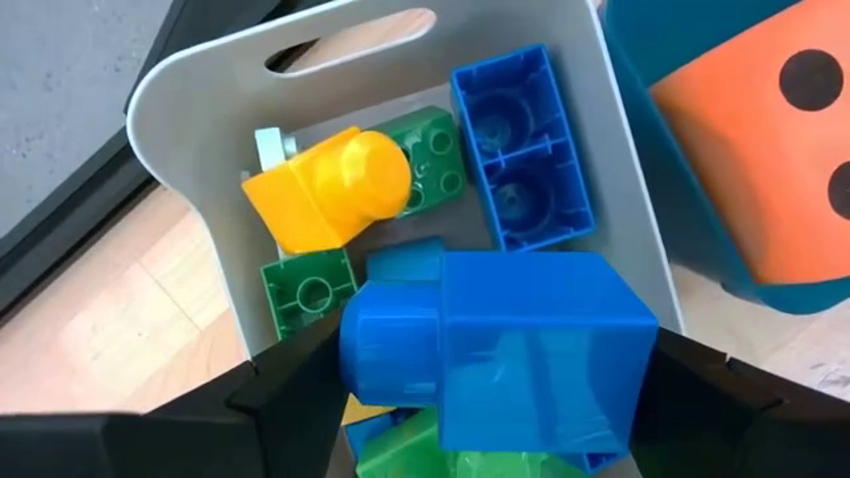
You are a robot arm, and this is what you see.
How far do the arm's fingertips sit from the tray @ [173, 106]? No need to be exact. Answer: I estimate 108 millimeters.
How big is the sideways gap from the hand to the blue brick @ [511, 348], and which way? No need to be exact. Answer: 5 millimeters to the right or so.
